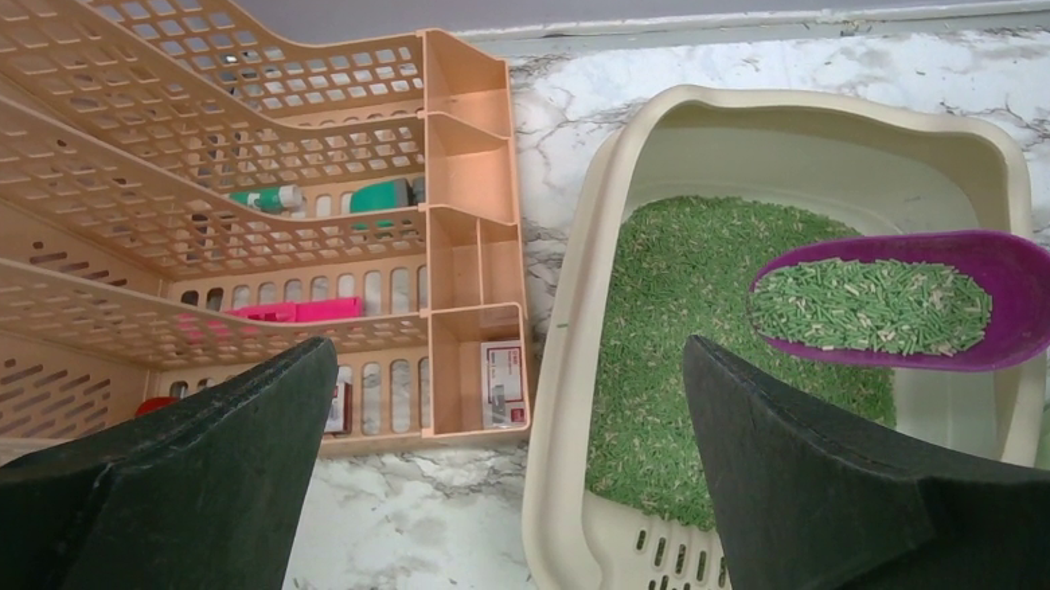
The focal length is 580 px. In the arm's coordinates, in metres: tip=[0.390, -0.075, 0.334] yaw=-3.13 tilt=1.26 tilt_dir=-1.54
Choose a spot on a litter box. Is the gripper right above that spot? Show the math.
Litter box: at (893, 170)
Spot straight below the gripper: (550, 439)
Gap right in the picture: about 0.247 m
Gap up in the picture: about 0.181 m
Picture right, in the arm's axes = (cos(yaw), sin(yaw)) = (cos(-3.13), sin(-3.13)) = (-1.000, -0.012)
Picture up, in the arm's axes = (-sin(yaw), cos(yaw)) = (0.012, -1.000)
Move = gap right * picture right + gap up * picture up = 0.247 * (-1.000, -0.012) + 0.181 * (0.012, -1.000) = (-0.245, -0.184) m
Target = tip + move = (0.390, -0.075) + (-0.245, -0.184) = (0.145, -0.259) m
Distance to move = sqrt((-0.245)^2 + (-0.184)^2) = 0.306 m
Lined up (within 0.02 m)? 0.306 >= 0.02, so no
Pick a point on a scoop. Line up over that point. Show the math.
Scoop: at (1043, 288)
Spot straight below the gripper: (550, 439)
Gap right in the picture: about 0.194 m
Gap up in the picture: about 0.036 m
Picture right, in the arm's axes = (cos(yaw), sin(yaw)) = (cos(-3.13), sin(-3.13)) = (-1.000, -0.012)
Picture up, in the arm's axes = (-sin(yaw), cos(yaw)) = (0.012, -1.000)
Move = gap right * picture right + gap up * picture up = 0.194 * (-1.000, -0.012) + 0.036 * (0.012, -1.000) = (-0.194, -0.038) m
Target = tip + move = (0.390, -0.075) + (-0.194, -0.038) = (0.196, -0.113) m
Distance to move = sqrt((-0.194)^2 + (-0.038)^2) = 0.198 m
Lined up before moving (within 0.02 m)? 0.198 >= 0.02, so no
